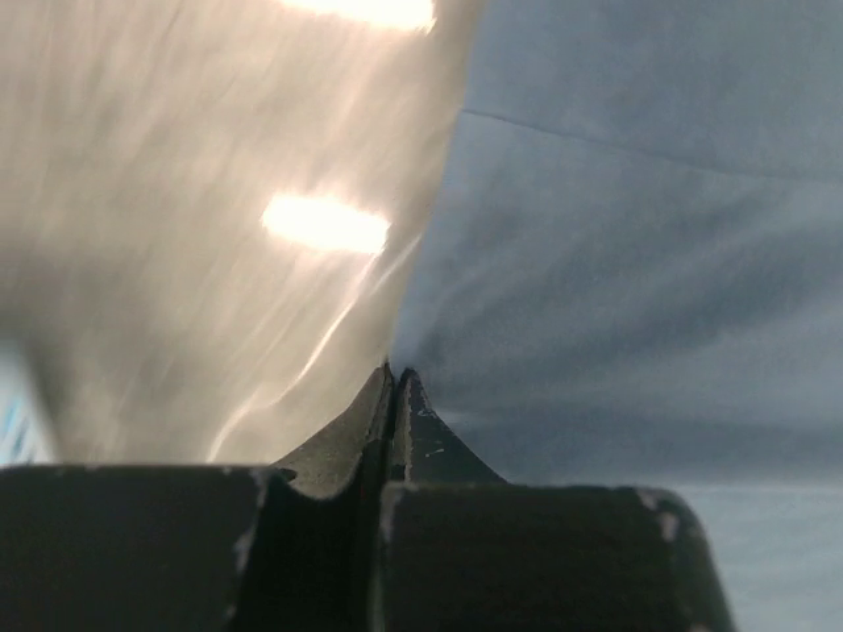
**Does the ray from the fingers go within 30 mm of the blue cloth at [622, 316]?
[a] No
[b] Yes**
a

